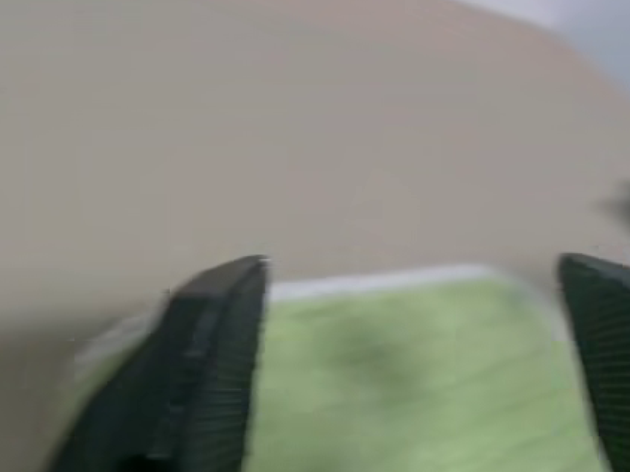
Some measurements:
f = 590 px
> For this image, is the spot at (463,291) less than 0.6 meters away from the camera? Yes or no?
Yes.
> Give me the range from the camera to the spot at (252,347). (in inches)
The spot at (252,347) sits about 3.7 inches away.
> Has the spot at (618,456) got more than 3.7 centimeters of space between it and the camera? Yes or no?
Yes.
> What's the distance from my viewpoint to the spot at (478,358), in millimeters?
Roughly 243 millimeters.
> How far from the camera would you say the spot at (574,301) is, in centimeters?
Somewhere near 9.8 centimeters.
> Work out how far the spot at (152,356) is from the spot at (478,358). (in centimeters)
approx 19.7 centimeters
